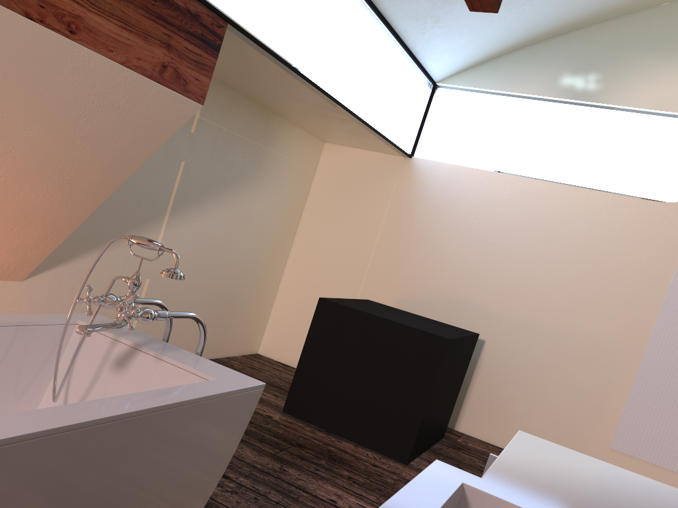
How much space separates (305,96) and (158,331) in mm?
1805

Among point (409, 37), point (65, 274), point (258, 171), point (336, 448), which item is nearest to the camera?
point (65, 274)

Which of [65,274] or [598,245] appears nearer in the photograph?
[65,274]

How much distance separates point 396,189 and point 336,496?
8.67ft

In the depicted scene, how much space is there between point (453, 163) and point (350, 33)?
1.47 metres

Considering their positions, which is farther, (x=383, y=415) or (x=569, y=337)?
(x=569, y=337)

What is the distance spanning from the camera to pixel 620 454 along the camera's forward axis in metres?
3.93

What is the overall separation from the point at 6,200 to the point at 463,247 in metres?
3.08

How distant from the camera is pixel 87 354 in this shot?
6.55 feet

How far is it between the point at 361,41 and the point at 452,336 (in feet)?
6.13

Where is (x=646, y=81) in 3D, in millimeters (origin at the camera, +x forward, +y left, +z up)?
(4004, -2099, 1337)

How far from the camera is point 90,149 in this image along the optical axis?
2.37 metres

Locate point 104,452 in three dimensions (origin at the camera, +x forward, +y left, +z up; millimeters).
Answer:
(1328, 531, -397)

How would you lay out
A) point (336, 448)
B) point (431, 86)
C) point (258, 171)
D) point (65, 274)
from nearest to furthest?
point (65, 274), point (336, 448), point (258, 171), point (431, 86)

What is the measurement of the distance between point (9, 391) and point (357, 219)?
3.29m

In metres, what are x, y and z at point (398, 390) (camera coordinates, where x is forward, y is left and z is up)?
(3.43, -0.35, -0.66)

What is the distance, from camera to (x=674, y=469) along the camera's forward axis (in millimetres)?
3786

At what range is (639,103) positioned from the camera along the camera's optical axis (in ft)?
13.1

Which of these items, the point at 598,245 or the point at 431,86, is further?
the point at 431,86

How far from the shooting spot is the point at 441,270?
4486 mm

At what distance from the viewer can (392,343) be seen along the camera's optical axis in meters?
3.45

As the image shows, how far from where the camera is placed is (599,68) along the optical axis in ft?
13.6

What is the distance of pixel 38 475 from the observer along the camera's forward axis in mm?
1182
